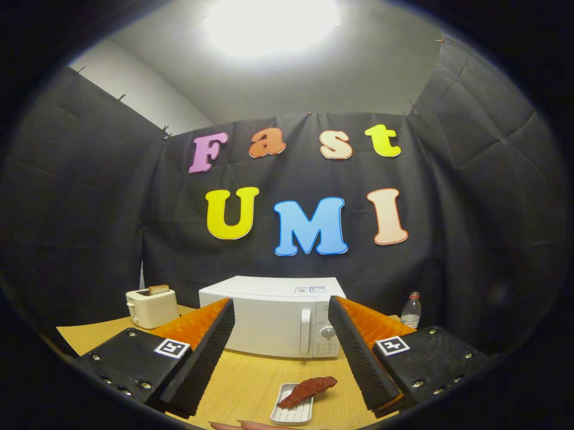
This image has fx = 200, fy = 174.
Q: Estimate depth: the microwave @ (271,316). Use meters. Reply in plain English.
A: 0.385 metres or so.
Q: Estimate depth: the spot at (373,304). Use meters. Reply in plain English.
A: 0.632 metres or so.
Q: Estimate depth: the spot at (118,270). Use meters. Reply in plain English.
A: 0.679 metres or so.
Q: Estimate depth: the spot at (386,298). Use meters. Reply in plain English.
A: 0.628 metres or so.
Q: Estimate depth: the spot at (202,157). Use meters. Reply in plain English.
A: 1.044 metres or so.
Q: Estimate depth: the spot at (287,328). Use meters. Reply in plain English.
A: 0.374 metres or so.
